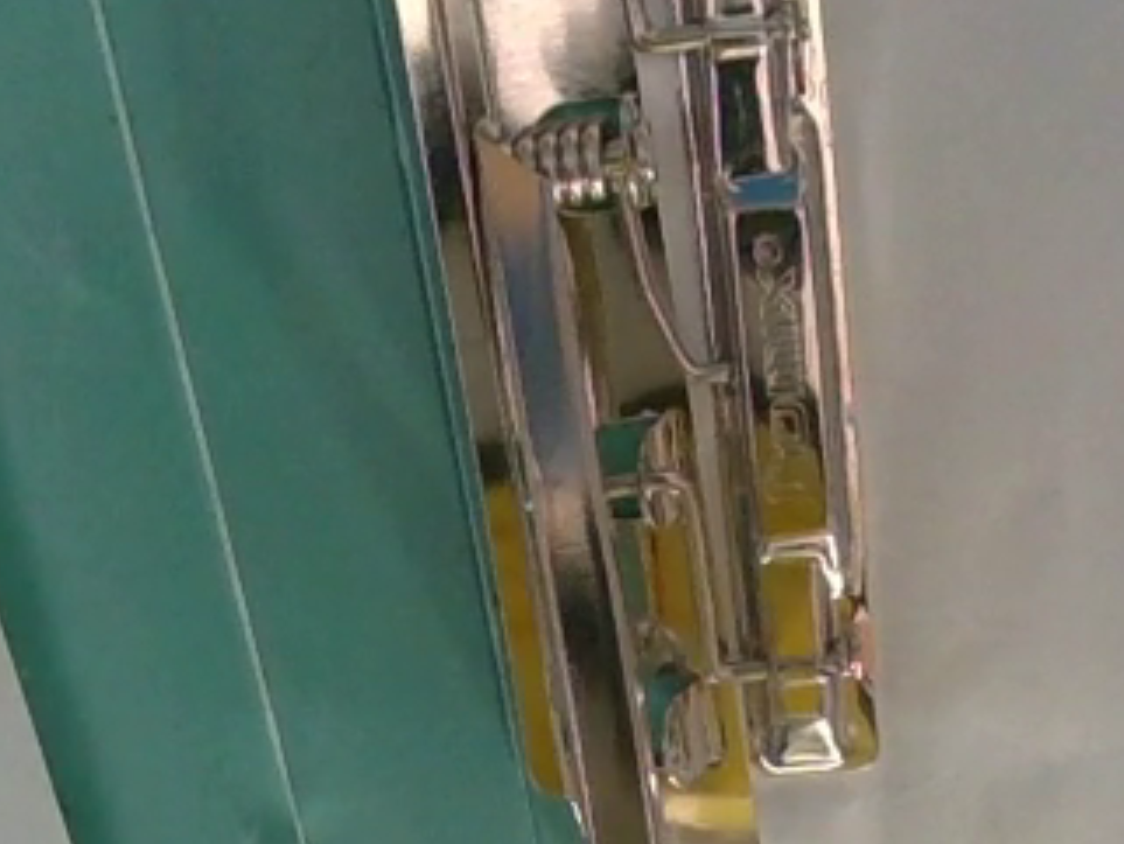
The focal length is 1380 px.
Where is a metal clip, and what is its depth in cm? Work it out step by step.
Pixel: (660, 397)
Edges: (468, 401), (845, 338)
Size in pixels = √((845 - 468)² + (401 - 338)²) = 382 px
True size ≈ 2.8 cm
Depth = focal length · true size / size in pixels = 1380 · 2.8 / 382 = 10.1 cm
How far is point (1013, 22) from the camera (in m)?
0.101
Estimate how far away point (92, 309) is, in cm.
10.5
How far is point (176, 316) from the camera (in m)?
0.105
